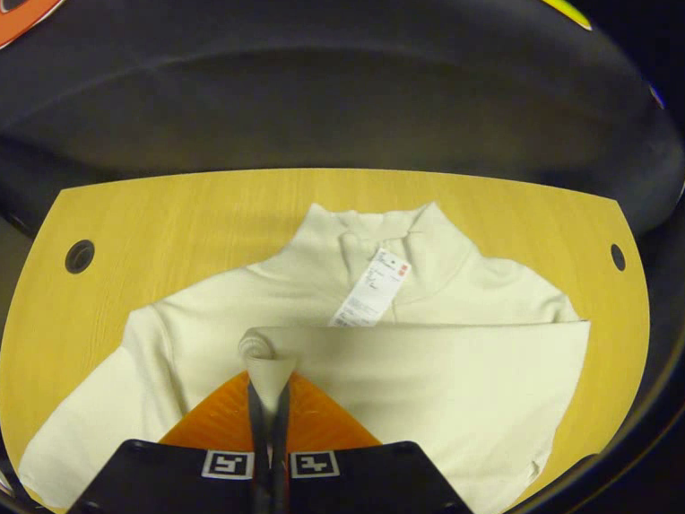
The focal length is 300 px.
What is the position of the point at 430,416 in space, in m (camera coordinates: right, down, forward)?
(0.087, 0.154, 0.210)

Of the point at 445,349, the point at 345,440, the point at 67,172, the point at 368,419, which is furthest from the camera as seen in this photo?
the point at 67,172

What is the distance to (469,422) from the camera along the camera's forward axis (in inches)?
8.23

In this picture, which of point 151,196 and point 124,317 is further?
point 151,196

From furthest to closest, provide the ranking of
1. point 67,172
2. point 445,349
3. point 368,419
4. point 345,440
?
point 67,172 → point 445,349 → point 368,419 → point 345,440

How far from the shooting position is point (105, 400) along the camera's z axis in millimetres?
184

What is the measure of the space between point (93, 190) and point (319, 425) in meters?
0.489

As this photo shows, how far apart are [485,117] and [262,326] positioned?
379 millimetres

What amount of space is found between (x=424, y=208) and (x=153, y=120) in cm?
34.8

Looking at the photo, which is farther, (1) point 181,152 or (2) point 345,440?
(1) point 181,152

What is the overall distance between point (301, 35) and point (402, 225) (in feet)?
0.815

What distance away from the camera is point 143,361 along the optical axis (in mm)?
207

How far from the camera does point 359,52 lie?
22.1 cm

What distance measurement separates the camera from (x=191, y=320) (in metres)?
0.241

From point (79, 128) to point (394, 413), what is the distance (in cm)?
52.4

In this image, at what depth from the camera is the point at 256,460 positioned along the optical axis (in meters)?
0.064

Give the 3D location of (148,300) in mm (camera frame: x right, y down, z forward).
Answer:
(-203, 56, 253)

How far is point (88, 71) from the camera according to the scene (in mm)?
158

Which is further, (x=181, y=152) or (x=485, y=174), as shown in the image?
(x=485, y=174)

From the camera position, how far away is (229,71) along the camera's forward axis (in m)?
0.218

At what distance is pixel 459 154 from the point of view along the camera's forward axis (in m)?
0.359

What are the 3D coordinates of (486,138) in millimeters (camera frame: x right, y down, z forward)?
(207, -174, 329)

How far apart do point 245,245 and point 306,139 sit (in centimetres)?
16.4
